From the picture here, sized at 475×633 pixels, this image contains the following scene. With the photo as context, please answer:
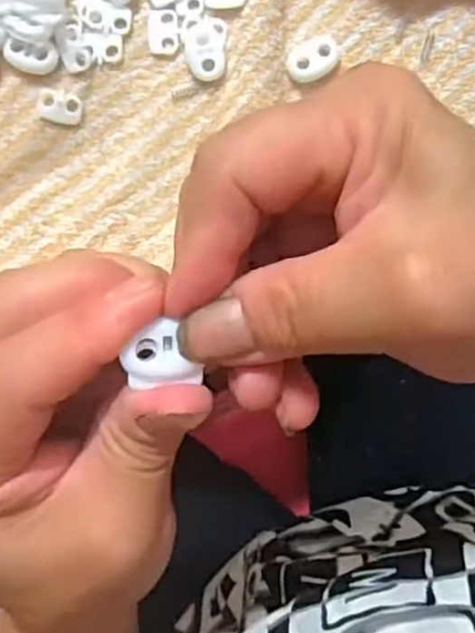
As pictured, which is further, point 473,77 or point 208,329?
point 473,77

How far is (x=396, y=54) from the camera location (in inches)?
10.99

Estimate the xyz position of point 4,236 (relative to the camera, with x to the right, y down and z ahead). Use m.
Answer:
(-0.095, -0.033, 0.284)

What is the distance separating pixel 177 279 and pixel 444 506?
0.225 meters

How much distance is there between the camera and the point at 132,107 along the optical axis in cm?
28.0

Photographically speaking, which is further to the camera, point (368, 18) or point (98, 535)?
point (368, 18)

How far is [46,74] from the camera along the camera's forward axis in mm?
278

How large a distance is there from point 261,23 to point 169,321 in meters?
0.157

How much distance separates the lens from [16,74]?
279 mm

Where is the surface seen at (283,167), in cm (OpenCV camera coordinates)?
(1.0, -3.3, 15.2)

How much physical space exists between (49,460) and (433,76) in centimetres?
21.2

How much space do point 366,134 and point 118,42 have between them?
166 millimetres

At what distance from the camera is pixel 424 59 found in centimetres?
27.9

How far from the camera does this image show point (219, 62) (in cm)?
27.4

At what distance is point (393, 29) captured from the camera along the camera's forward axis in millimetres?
278

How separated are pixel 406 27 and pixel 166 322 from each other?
7.35 inches

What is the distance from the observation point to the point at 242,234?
159 mm

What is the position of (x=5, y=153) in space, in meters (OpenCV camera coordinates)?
(-0.095, -0.067, 0.283)

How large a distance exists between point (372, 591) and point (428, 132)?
15.1cm

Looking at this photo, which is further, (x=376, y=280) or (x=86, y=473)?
(x=86, y=473)

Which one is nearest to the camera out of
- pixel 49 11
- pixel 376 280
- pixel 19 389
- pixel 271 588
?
pixel 376 280

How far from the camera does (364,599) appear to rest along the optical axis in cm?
22.7

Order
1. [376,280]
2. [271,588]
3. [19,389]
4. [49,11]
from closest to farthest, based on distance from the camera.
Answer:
[376,280], [19,389], [49,11], [271,588]
